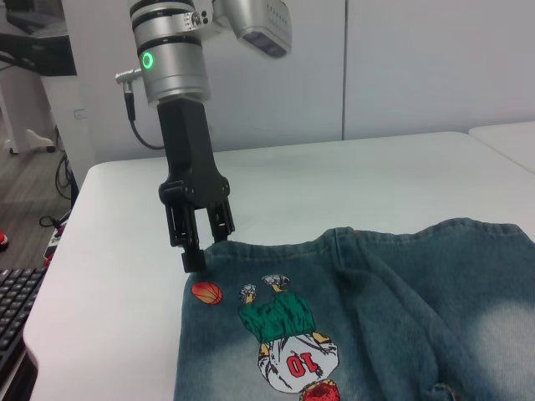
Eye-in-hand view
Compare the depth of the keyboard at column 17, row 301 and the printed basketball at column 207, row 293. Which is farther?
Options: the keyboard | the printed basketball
the keyboard
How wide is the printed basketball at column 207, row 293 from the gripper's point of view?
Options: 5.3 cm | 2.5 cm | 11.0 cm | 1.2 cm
2.5 cm
